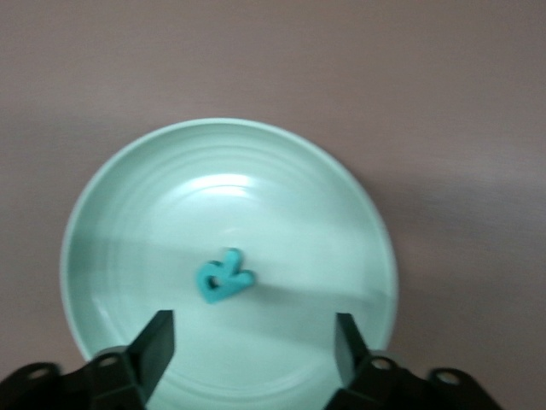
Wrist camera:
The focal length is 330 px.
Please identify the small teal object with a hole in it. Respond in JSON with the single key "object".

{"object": "a small letter-shaped piece, resembling a letter R"}

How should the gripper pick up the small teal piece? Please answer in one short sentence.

It should close its fingers gently around the sides of the piece while avoiding pressing down on the surface beneath it.

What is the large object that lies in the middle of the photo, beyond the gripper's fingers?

It is a round, pale green plate.

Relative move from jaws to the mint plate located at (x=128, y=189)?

Left: 3.2 inches / up: 2.8 inches / forward: 1.8 inches

